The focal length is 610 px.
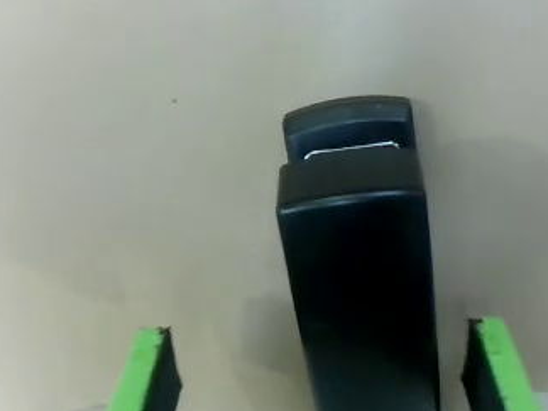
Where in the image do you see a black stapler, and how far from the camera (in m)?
(361, 328), 0.116 m

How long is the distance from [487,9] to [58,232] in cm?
13.8

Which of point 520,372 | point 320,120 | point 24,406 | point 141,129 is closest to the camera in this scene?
point 520,372

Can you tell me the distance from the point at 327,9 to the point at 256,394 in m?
0.116

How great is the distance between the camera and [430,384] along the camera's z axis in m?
0.121

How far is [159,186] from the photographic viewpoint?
0.555 ft

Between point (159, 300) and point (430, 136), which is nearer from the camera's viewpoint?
point (430, 136)

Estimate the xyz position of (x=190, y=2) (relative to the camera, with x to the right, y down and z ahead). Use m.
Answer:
(-0.022, -0.053, 0.153)

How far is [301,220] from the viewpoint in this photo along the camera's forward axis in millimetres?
109

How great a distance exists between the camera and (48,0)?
0.158 metres

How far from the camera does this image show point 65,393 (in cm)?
19.6

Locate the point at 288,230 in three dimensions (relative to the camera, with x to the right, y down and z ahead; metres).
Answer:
(0.003, 0.005, 0.110)

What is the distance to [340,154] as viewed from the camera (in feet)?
0.396

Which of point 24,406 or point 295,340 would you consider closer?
point 295,340

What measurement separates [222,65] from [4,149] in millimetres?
73

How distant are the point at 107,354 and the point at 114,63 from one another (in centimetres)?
9.2

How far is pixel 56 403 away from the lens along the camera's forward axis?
7.80 inches

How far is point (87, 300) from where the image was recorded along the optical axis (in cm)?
18.3

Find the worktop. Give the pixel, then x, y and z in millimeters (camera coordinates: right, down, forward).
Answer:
(2, 26), at (-80, -52, 161)
